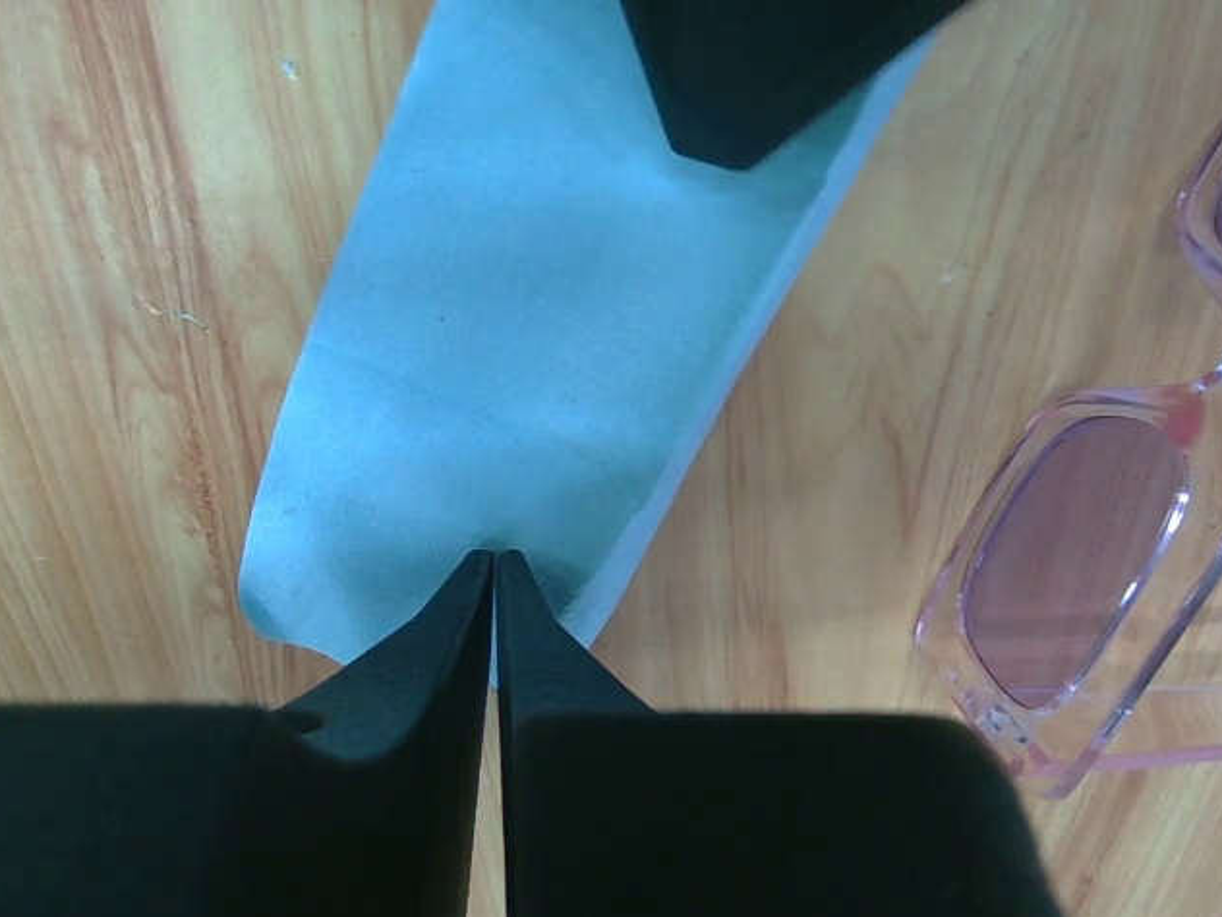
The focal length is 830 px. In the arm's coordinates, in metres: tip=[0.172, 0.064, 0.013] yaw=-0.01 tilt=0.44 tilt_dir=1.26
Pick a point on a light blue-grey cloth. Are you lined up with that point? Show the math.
Light blue-grey cloth: pixel (565, 275)
Where the gripper would land: (491, 558)
Offset right in the image ~ 0.012 m
Offset up in the image ~ 0.052 m
Image right, in the arm's axes = (cos(yaw), sin(yaw)) = (cos(-0.01), sin(-0.01)) = (1.000, -0.010)
Image up, in the arm's axes = (-sin(yaw), cos(yaw)) = (0.010, 1.000)
Move = offset right * image right + offset up * image up = 0.012 * (1.000, -0.010) + 0.052 * (0.010, 1.000) = (0.013, 0.052) m
Goal = tip + move = (0.172, 0.064) + (0.013, 0.052) = (0.185, 0.116) m
Length of the move = sqrt(0.013**2 + 0.052**2) = 0.054 m
Lined up (within 0.02 m)? 0.054 >= 0.02, so no
